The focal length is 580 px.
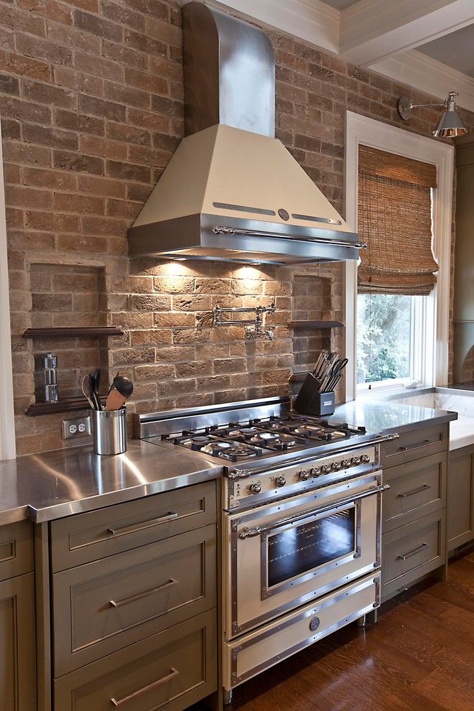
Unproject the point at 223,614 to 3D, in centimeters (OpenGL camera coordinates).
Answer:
(-5, -94, -209)

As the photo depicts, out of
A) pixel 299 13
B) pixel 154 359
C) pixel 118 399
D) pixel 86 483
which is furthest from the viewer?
pixel 299 13

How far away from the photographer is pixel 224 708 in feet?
7.11

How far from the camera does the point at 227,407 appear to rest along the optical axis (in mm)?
2846

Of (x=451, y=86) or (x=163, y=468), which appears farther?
(x=451, y=86)

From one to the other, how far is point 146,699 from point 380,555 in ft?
4.20

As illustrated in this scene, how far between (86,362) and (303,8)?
2235 mm

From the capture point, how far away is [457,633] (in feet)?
8.74

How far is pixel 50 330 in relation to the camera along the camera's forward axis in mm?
2230

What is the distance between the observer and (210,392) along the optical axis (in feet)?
9.29

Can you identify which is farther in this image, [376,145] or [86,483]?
[376,145]

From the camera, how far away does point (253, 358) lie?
3016 millimetres

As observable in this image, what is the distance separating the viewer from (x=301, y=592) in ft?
7.63

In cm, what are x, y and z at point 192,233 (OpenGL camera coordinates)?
(-16, 45, -213)

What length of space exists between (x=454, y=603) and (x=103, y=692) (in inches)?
75.0

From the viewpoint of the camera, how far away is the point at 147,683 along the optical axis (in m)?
1.91

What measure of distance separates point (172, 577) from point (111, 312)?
110 centimetres

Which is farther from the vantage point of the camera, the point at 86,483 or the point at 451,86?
the point at 451,86

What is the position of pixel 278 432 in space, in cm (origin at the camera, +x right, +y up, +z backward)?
(19, -36, -266)

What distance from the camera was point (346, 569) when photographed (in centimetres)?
252

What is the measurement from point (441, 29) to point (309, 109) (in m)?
0.78

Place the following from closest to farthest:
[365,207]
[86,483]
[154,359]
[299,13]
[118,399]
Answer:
1. [86,483]
2. [118,399]
3. [154,359]
4. [299,13]
5. [365,207]

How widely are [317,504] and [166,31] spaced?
2175 millimetres
